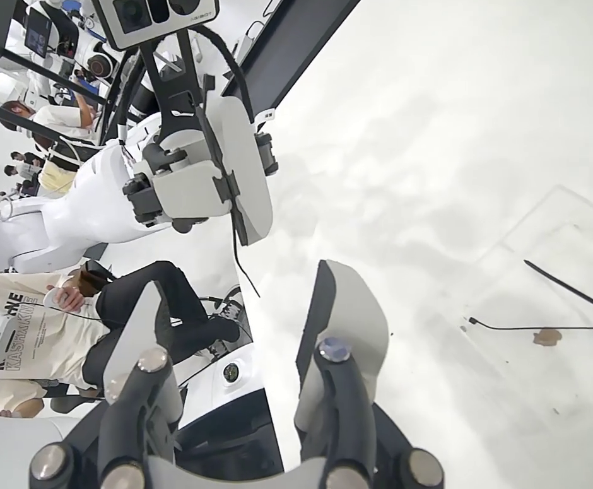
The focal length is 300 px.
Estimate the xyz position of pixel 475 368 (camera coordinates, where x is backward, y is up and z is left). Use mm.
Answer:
(-215, -84, -118)

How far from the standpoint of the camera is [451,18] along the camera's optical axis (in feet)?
0.99

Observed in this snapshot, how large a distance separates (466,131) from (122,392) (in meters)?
0.29

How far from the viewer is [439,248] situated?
25.4cm

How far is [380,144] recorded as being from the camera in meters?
0.32

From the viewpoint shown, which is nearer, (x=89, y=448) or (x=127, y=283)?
(x=89, y=448)

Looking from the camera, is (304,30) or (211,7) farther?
(304,30)

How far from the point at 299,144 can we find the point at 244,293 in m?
0.21

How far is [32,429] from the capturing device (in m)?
0.32

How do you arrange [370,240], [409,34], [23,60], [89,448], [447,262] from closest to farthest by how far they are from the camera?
1. [89,448]
2. [447,262]
3. [370,240]
4. [409,34]
5. [23,60]

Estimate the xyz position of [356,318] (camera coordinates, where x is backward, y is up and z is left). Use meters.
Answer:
(-0.091, -0.022, -0.016)

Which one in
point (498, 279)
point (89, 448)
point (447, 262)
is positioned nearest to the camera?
point (89, 448)

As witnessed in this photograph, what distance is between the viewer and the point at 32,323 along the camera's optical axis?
840 mm

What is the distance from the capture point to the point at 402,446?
2.86 inches

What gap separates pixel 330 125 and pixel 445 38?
134 millimetres

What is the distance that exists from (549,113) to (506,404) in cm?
19.6

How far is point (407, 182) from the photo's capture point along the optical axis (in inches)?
11.34

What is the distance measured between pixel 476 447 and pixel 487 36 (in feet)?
1.03

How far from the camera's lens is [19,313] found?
0.82m

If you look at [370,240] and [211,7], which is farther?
[370,240]

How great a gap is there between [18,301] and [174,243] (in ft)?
3.45

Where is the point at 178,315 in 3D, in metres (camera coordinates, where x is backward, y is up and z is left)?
(-0.945, -0.237, 0.394)

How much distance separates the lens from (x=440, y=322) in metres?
0.24
